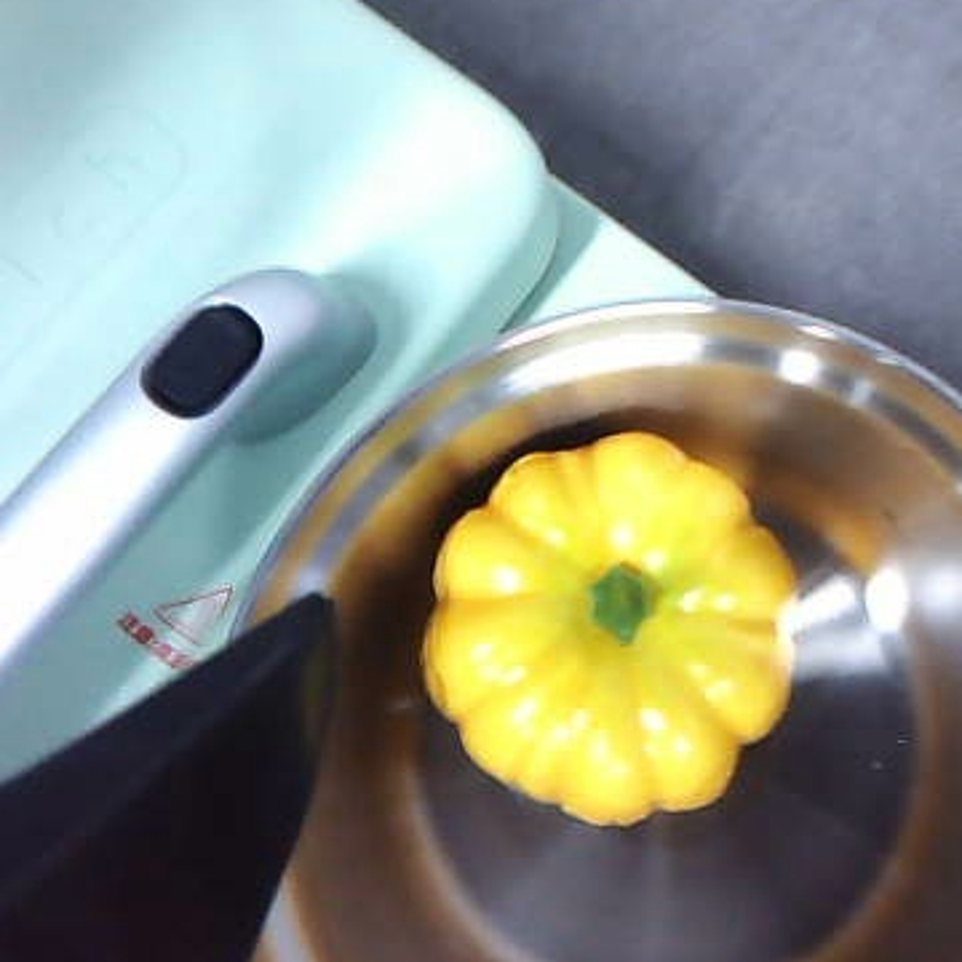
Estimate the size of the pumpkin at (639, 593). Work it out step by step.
Real span ≈ 7.5 cm
Opposite edges: (496, 776), (729, 479)
Span in the image = √((729 − 496)² + (776 − 479)²) = 377 px
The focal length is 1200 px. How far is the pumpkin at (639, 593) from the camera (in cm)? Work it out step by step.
Distance = focal length × real span ÷ span in the image = 1200 × 7.5 ÷ 377 = 23.9 cm
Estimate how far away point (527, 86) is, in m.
0.383
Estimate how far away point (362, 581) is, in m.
0.223
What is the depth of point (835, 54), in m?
0.388
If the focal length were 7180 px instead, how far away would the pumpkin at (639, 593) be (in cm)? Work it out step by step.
Distance = focal length × real span ÷ span in the image = 7180 × 7.5 ÷ 377 = 142.8 cm
